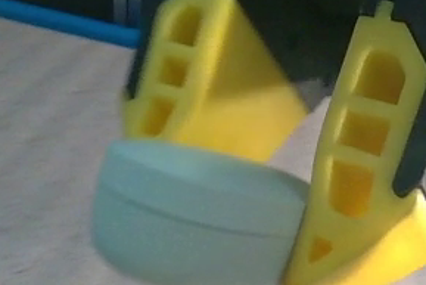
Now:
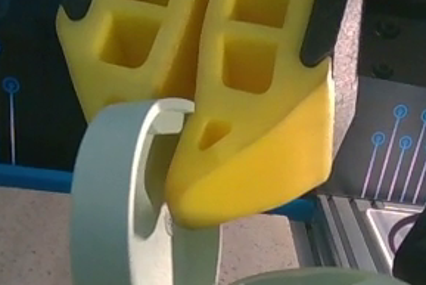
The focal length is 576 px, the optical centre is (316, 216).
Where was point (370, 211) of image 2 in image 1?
out of view
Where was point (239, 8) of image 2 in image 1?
moved
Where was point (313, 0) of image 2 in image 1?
moved
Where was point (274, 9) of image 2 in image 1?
moved
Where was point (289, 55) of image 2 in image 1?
moved
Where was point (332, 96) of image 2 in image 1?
moved
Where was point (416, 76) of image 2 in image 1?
moved
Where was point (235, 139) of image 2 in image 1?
moved
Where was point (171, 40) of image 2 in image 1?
moved
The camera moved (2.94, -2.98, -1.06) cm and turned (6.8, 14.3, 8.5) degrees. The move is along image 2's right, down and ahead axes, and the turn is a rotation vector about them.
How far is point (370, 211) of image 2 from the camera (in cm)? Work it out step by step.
Same point in image 1: out of view, so can't triangulate
Depth by eye: about 73.5 cm
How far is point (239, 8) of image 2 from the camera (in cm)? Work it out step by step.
Same point in image 1: it moved, so can't triangulate
Depth by eye: about 10.9 cm
